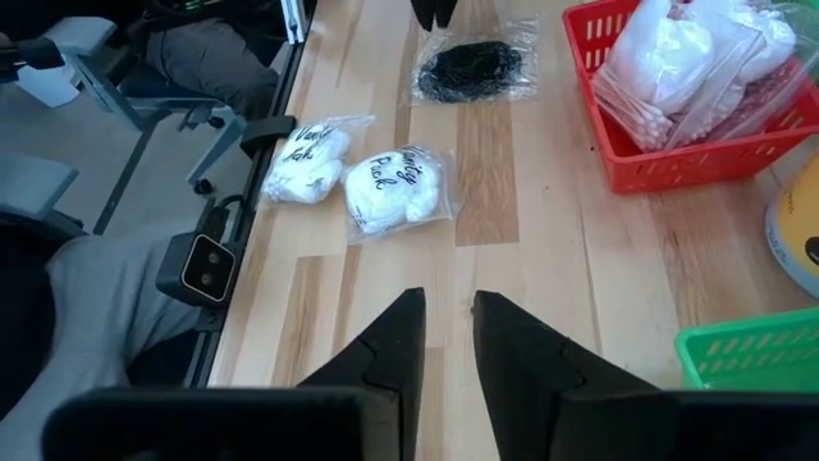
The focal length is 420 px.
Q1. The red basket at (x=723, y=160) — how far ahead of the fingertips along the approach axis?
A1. ~15.0 cm

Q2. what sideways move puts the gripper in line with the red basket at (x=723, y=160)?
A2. right 17.7 cm

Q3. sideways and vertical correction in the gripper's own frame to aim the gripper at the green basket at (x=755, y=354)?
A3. right 15.7 cm; down 7.0 cm

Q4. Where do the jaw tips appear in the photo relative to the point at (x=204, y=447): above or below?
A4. above

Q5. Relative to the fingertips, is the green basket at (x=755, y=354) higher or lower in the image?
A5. lower

